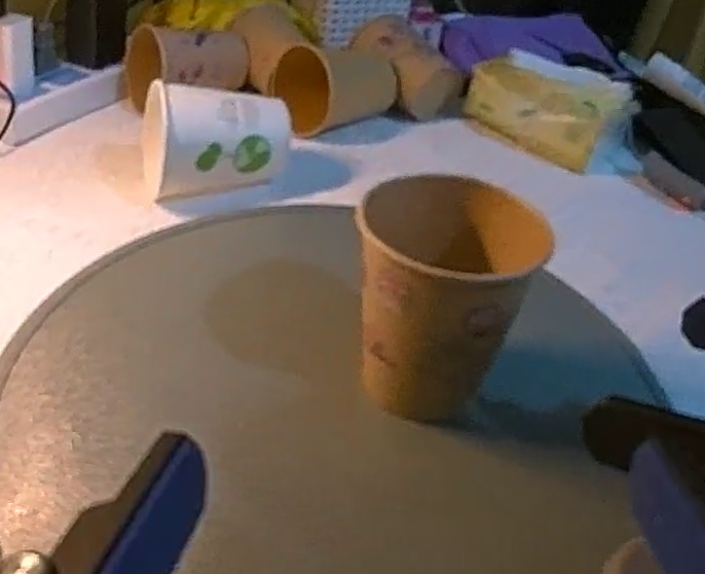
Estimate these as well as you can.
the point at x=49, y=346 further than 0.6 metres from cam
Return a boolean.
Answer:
False
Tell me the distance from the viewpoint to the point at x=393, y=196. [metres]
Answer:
0.249 metres.
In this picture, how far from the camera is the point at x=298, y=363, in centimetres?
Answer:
28.2 centimetres.
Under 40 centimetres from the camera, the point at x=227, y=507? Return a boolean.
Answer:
True
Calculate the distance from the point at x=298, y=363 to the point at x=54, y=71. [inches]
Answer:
14.1 inches.
